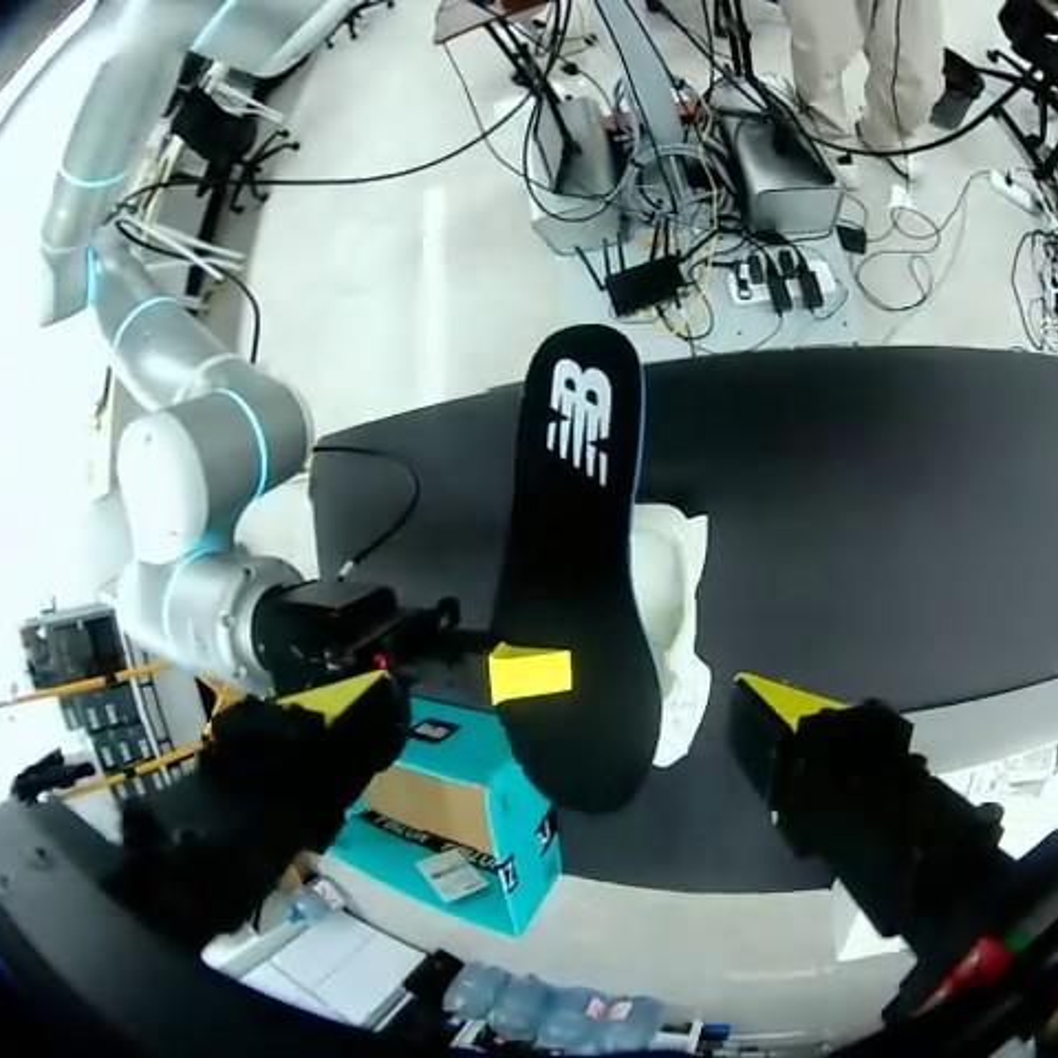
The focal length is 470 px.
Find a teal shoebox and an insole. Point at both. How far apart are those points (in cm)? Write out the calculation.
Teal shoebox: pixel (455, 794), depth ≈ 60.5 cm
Insole: pixel (583, 743), depth ≈ 22.2 cm
Difference in the image plane ≈ 35.7 cm
Depth difference = 60.5 - 22.2 = 38.3 cm
Total distance = √(difference in the image plane² + depth difference²) = √(35.7² + 38.3²) = 52.4 cm
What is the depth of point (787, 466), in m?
0.430
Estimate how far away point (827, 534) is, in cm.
41.8
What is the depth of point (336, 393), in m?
1.682
